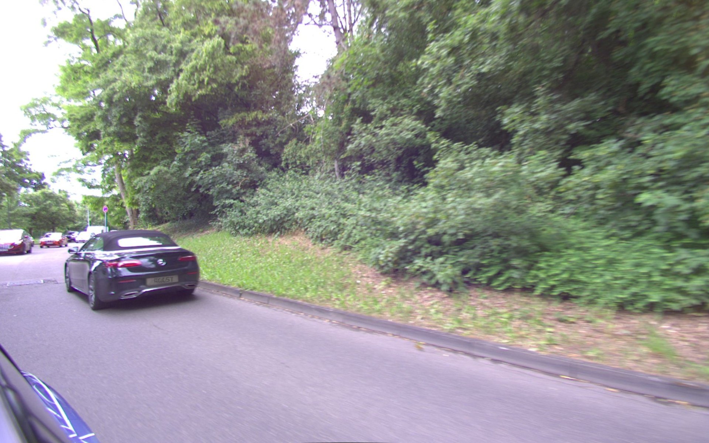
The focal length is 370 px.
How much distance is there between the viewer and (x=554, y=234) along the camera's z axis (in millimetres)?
5700

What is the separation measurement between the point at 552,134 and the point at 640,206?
2.17 m

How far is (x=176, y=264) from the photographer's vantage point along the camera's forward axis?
20.5 ft

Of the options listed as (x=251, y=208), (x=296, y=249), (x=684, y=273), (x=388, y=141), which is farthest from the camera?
(x=251, y=208)

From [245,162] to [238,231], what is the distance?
115 inches

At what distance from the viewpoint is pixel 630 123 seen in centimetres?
622

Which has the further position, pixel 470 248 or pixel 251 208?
pixel 251 208

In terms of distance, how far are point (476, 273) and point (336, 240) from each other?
4.26m

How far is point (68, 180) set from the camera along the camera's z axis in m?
30.9

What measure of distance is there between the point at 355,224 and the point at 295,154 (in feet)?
24.6

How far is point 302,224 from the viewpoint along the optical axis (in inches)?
437

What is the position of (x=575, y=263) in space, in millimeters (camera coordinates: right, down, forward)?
(2918, 543, 4742)

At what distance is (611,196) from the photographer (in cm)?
500

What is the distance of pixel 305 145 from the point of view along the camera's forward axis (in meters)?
16.2

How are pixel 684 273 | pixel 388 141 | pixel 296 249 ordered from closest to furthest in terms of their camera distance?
pixel 684 273 → pixel 388 141 → pixel 296 249

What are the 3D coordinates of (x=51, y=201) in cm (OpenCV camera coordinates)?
(-4127, -255, 5112)

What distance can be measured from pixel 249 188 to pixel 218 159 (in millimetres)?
3255

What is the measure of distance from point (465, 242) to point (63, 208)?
7005 centimetres

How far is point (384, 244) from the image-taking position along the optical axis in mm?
7326

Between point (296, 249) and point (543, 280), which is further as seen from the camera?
point (296, 249)

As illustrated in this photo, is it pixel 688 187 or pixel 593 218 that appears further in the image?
pixel 593 218

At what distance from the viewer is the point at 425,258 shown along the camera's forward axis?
6.26 meters

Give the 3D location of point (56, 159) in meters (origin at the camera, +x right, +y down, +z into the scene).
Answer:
(-23.29, -4.71, 29.36)
